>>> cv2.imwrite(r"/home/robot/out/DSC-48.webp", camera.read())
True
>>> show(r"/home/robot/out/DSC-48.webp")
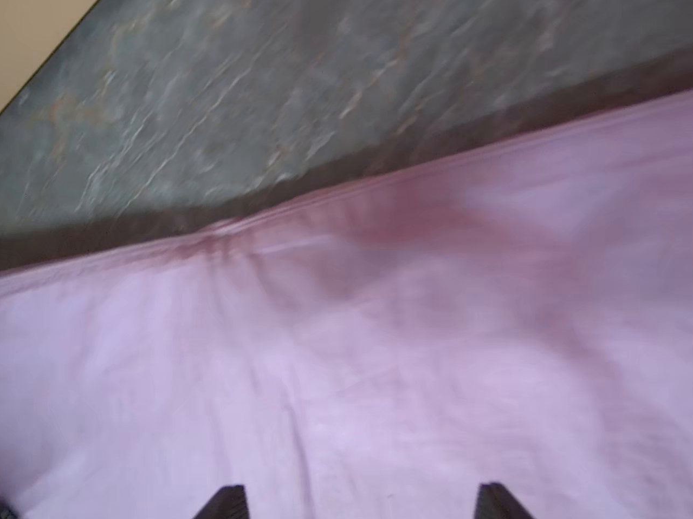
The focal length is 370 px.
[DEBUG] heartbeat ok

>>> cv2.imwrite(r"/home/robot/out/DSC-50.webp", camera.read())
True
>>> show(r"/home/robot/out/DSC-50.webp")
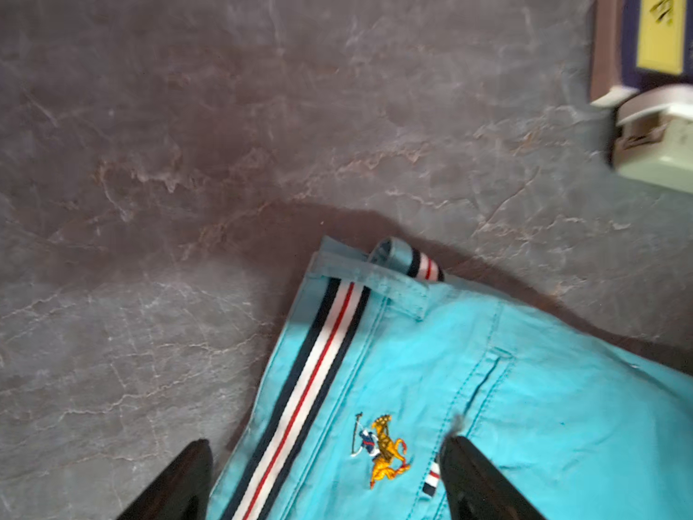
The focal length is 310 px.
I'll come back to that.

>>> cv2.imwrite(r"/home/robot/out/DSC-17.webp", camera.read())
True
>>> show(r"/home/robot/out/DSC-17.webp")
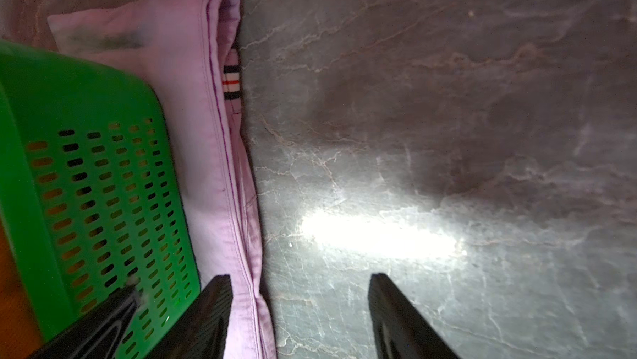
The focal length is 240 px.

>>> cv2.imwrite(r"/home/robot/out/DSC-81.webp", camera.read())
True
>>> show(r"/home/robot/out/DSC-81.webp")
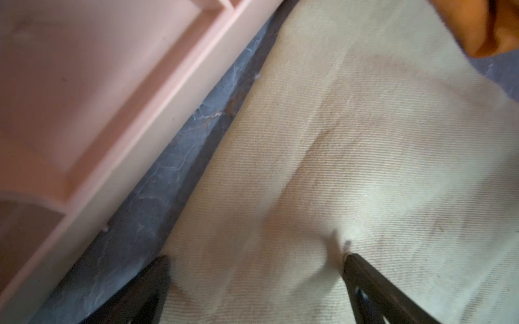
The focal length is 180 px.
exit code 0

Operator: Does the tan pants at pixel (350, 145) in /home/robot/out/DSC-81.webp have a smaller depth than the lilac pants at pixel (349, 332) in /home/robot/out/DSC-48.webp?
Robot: yes
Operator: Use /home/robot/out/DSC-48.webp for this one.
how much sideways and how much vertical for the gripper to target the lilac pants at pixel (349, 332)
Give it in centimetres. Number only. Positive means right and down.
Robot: -0.4, -0.9
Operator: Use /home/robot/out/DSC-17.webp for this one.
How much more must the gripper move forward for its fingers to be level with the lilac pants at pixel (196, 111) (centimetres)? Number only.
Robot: 8.3
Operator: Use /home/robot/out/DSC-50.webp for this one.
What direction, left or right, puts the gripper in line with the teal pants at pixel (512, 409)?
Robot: right
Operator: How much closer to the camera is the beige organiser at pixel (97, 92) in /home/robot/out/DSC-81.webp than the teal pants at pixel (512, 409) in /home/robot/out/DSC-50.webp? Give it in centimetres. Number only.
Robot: 7.6
